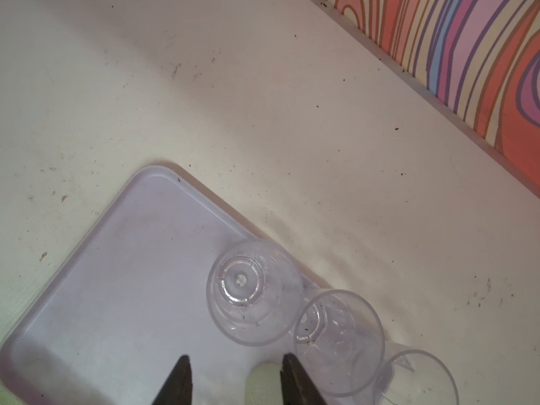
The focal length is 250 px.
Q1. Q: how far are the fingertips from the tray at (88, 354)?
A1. ~24.8 centimeters

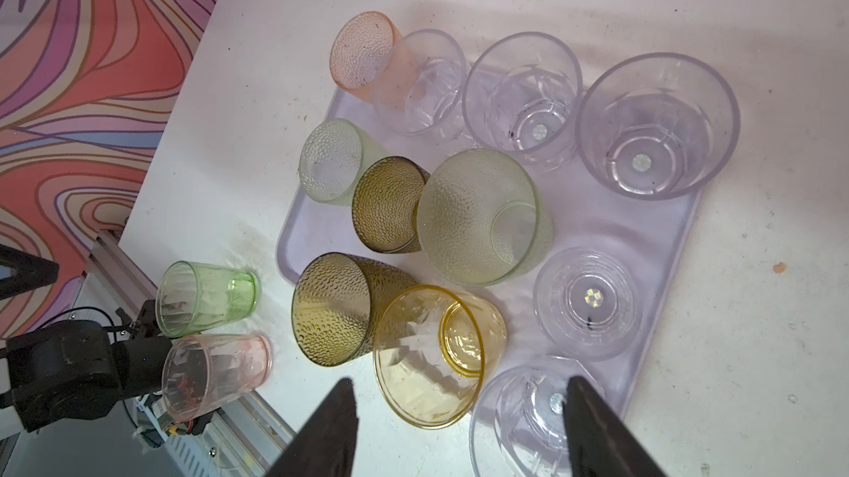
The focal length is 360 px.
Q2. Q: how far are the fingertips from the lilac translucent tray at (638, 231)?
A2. ~23.4 centimeters

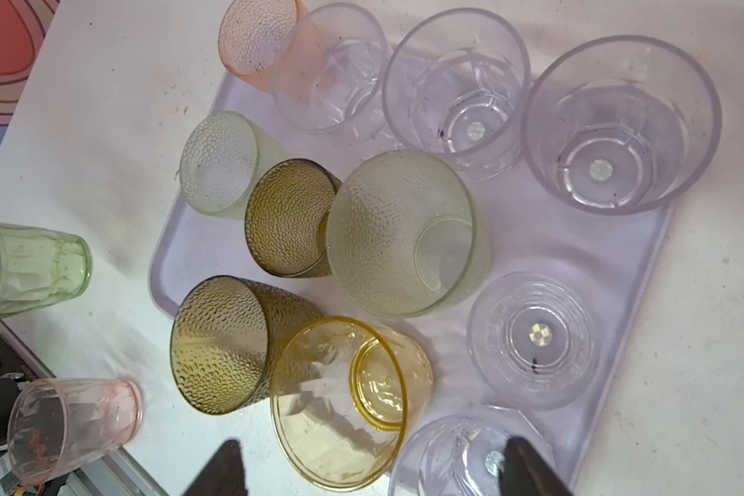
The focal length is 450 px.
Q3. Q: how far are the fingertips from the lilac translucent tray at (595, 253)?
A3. ~24.1 centimeters

